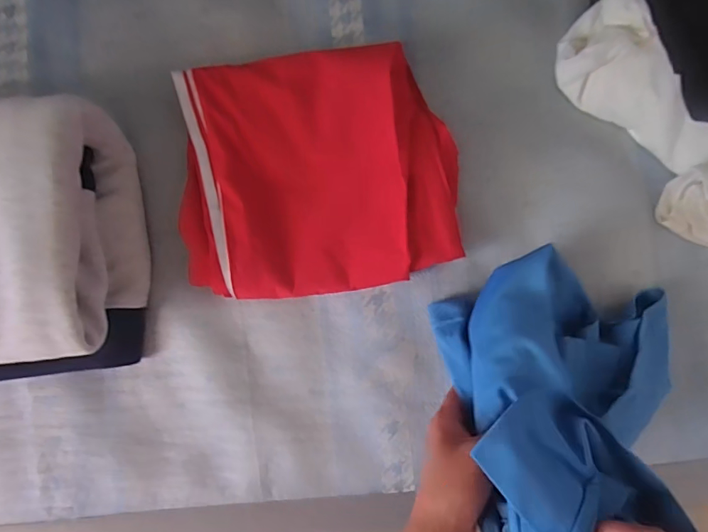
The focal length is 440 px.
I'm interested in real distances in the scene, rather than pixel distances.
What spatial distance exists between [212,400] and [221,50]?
362 millimetres

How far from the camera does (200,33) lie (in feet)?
1.50

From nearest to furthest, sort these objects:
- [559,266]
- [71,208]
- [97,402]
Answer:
[71,208], [559,266], [97,402]

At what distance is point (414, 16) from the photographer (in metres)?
0.45

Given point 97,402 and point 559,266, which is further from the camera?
point 97,402

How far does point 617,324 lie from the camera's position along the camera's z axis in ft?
1.38

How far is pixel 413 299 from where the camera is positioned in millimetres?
448

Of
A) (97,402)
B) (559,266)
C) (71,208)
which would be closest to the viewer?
(71,208)

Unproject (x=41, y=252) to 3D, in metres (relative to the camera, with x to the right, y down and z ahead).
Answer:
(-0.247, -0.011, 0.351)

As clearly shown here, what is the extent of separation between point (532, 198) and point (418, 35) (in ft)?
0.67

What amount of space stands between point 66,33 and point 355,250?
14.36 inches

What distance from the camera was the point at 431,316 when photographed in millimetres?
428

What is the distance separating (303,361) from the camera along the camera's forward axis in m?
0.46

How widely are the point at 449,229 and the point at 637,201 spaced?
199mm

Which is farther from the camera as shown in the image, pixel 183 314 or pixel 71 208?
pixel 183 314

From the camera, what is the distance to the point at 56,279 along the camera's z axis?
0.35 metres

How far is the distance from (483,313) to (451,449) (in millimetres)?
118

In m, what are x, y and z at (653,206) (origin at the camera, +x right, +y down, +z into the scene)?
(0.299, -0.059, 0.443)

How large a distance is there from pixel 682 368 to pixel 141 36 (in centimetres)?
65.2

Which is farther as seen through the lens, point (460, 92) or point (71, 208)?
point (460, 92)

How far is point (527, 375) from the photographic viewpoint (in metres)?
0.36

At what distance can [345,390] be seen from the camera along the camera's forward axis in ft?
1.48

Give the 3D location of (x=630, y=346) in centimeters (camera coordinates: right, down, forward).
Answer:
(25.2, 7.3, 40.4)
